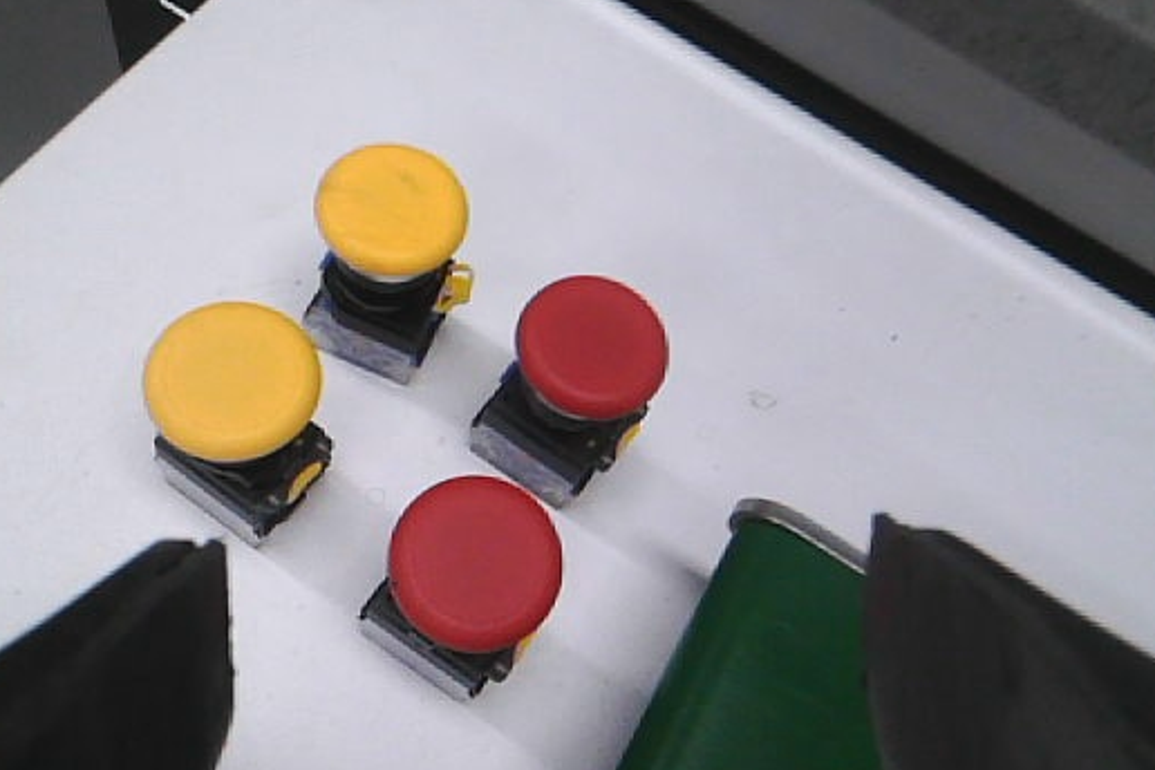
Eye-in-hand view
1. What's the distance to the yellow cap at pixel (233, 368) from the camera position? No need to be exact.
24 cm.
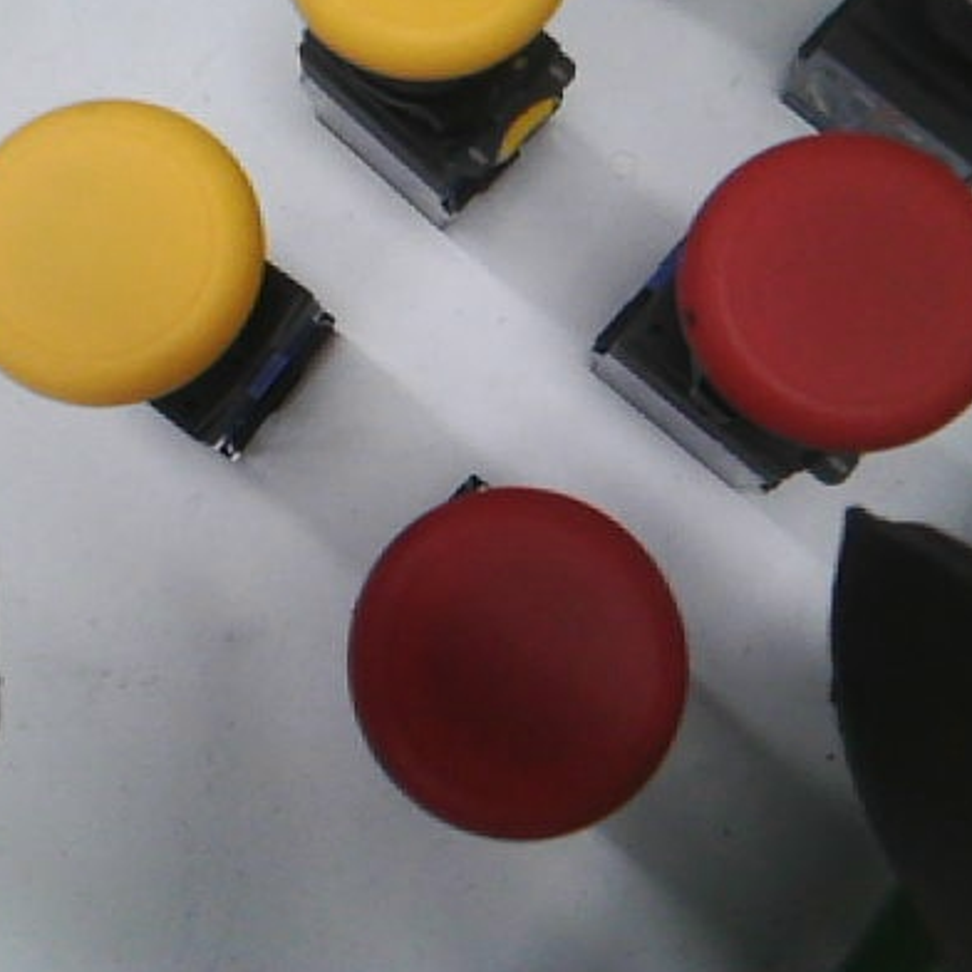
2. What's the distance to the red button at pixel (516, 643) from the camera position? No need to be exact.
14 cm.
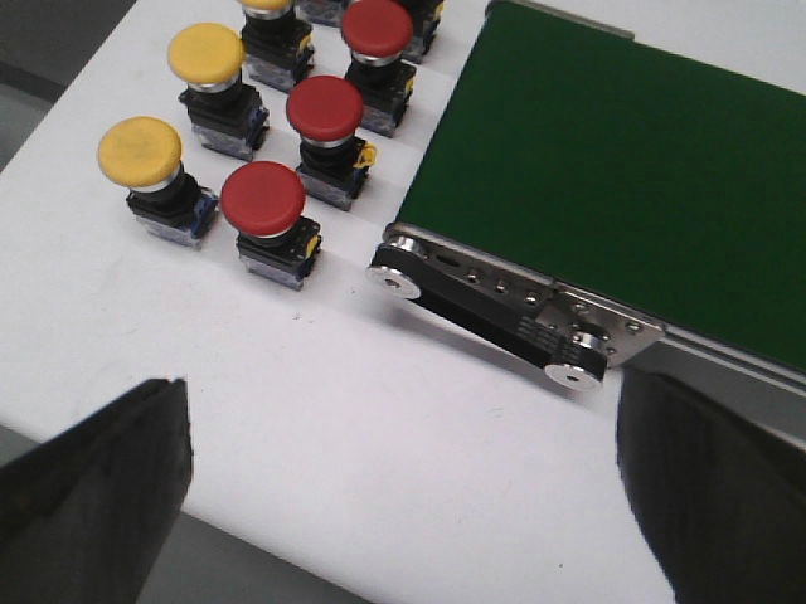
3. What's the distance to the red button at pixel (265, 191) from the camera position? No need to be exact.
28 cm.
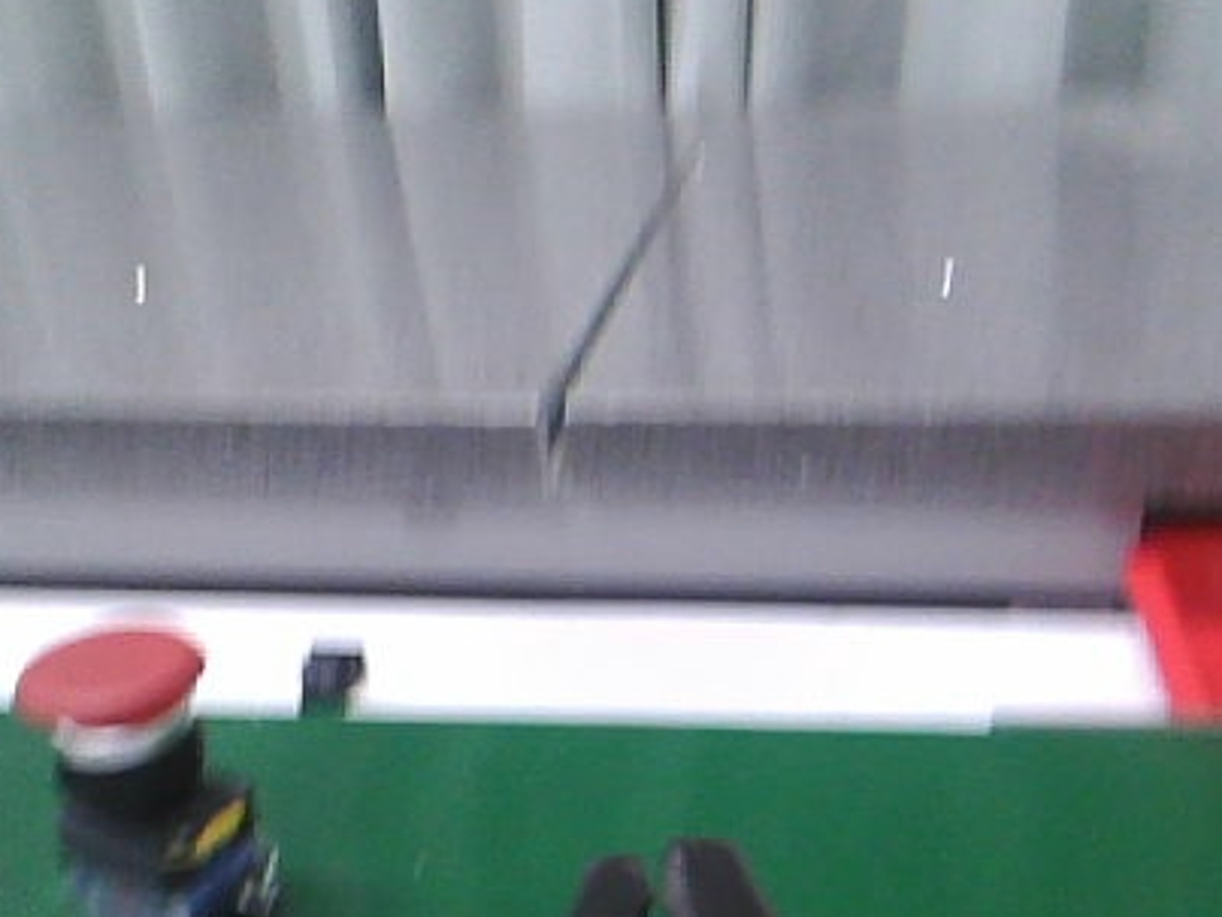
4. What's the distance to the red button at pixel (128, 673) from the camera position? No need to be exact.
31 cm.
